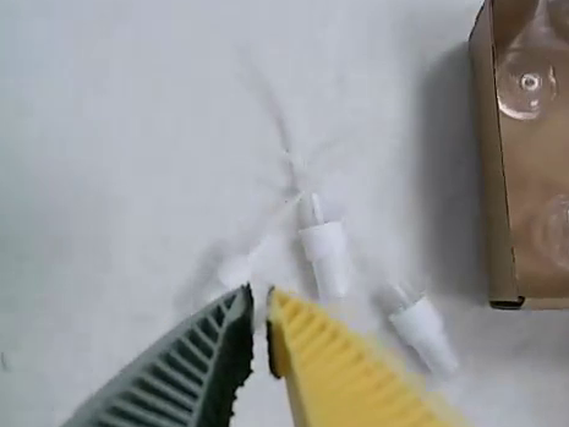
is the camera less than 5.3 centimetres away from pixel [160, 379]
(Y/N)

N.

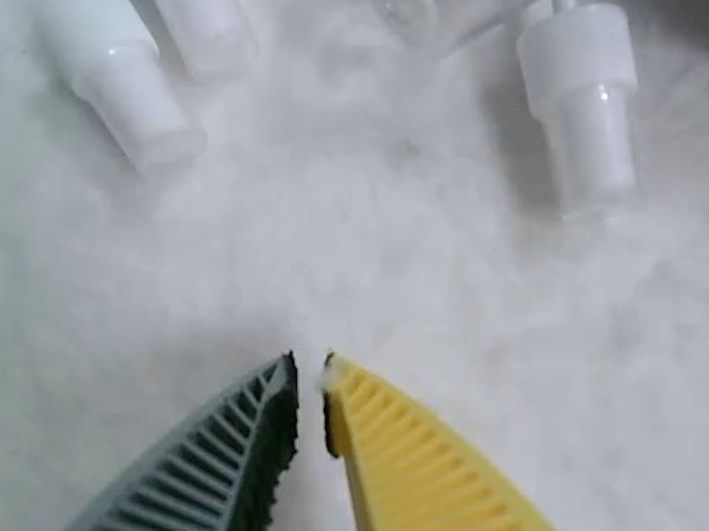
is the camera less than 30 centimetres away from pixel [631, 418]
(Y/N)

Y.

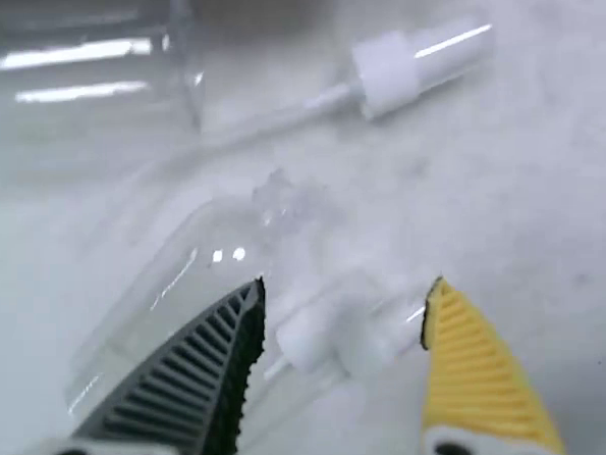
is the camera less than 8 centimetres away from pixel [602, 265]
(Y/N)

N.

